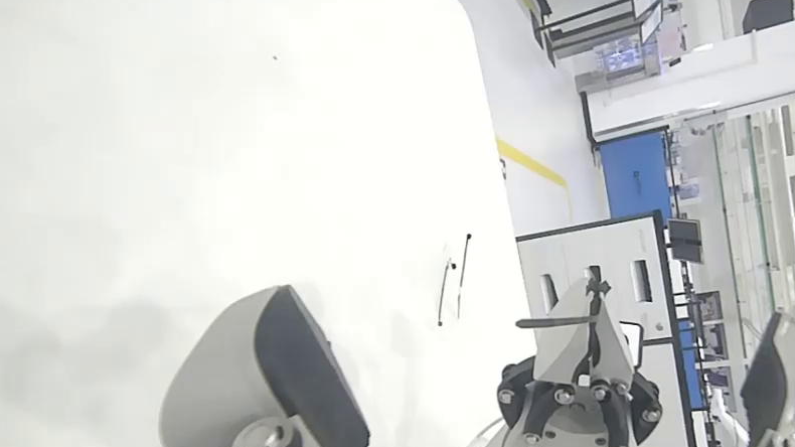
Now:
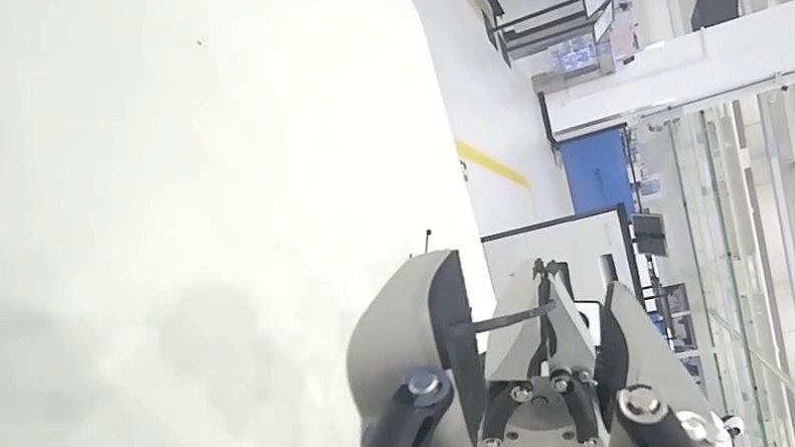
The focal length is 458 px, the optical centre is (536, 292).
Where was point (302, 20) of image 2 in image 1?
[358, 31]
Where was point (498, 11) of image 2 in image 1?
[546, 10]
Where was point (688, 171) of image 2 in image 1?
[730, 177]
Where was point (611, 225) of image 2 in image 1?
[646, 230]
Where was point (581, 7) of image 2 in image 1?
[629, 8]
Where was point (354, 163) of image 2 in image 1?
[399, 168]
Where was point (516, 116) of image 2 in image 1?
[558, 115]
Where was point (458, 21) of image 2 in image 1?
[506, 20]
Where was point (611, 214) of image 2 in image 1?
[647, 220]
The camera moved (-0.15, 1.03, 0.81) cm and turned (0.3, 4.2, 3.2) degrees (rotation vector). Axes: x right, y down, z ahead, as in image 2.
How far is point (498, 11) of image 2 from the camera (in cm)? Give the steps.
Match in image 1: (546, 10)
Lens distortion: small
Without the rotation = (546, 10) rotated by (-0.3, -4.2, -3.2) degrees = (497, 13)
Parallax in y = 13 - 11 = 2 px, too small to triangulate
Estimated depth ≈ 321.5 cm
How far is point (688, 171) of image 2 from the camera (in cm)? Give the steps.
Match in image 1: (730, 177)
Lens distortion: small
Without the rotation = (730, 177) rotated by (-0.3, -4.2, -3.2) degrees = (685, 173)
Parallax in x = 685 - 688 = -3 px, too small to triangulate
Estimated depth ≈ 493.5 cm
